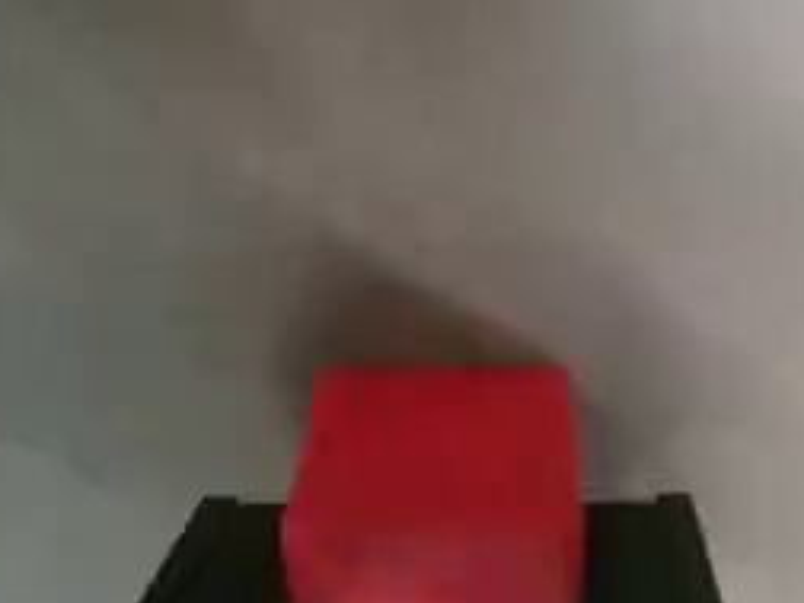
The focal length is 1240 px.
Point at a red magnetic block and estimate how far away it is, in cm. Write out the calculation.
Pixel: (435, 502)
Edge pixels: (288, 558), (579, 558)
Apparent span = 579 - 288 = 291 px
Real span ≈ 3.0 cm
Depth = focal length × real span / apparent span = 1240 × 3.0 / 291 = 12.8 cm
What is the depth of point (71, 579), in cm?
18.3
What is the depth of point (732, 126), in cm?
16.1
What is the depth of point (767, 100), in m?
0.161
